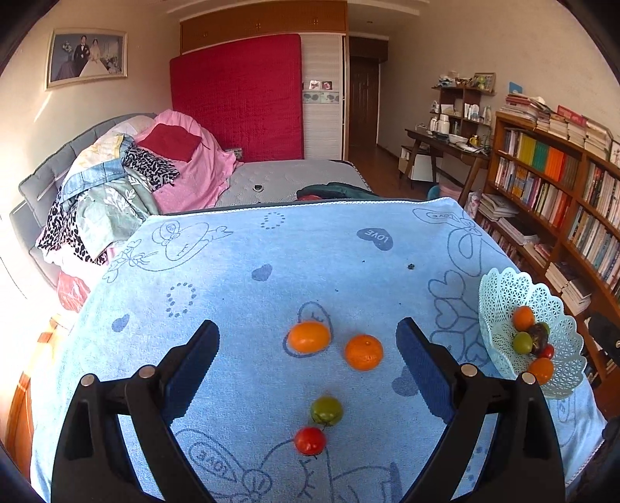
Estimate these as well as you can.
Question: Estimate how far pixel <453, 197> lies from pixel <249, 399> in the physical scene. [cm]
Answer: About 228.5cm.

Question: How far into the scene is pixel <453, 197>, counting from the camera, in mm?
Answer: About 1869mm.

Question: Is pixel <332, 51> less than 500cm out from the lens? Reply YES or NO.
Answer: YES.

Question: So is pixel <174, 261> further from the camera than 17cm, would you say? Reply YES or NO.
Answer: YES.

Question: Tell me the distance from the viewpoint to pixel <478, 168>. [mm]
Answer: About 1351mm.

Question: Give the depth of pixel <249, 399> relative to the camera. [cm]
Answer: About 20.4cm.

